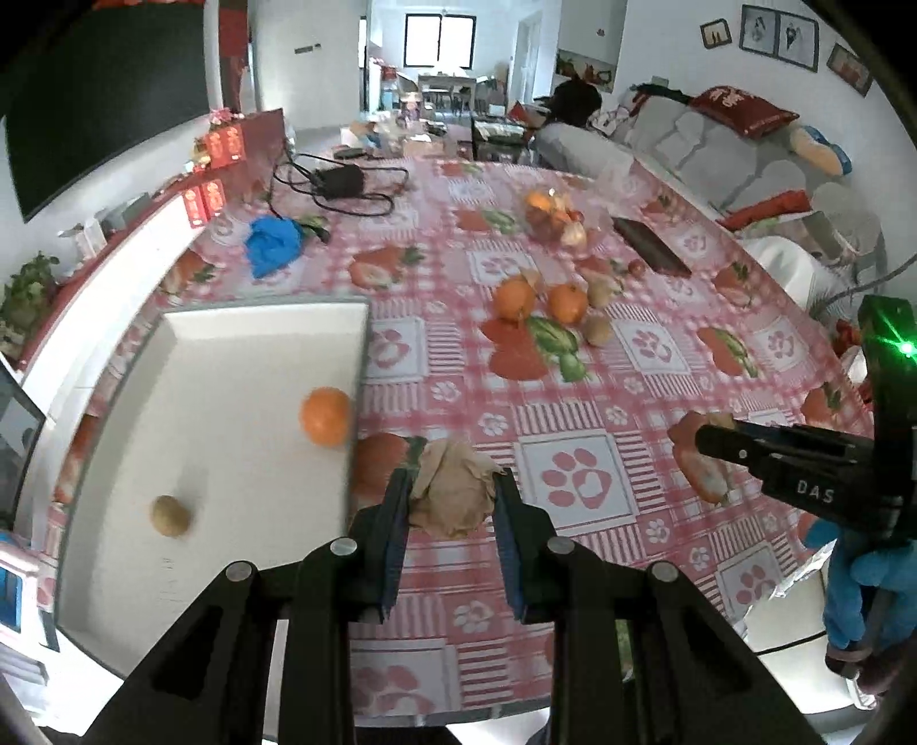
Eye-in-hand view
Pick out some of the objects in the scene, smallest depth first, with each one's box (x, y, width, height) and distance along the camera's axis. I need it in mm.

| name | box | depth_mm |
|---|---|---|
| orange fruit | [299, 387, 52, 61] | 194 |
| orange fruit | [493, 276, 43, 47] | 281 |
| orange fruit | [548, 283, 41, 42] | 290 |
| blue crumpled cloth | [245, 215, 58, 64] | 358 |
| orange fruit | [525, 191, 28, 22] | 389 |
| dark rectangular phone | [613, 217, 79, 62] | 415 |
| black power adapter | [312, 164, 54, 35] | 455 |

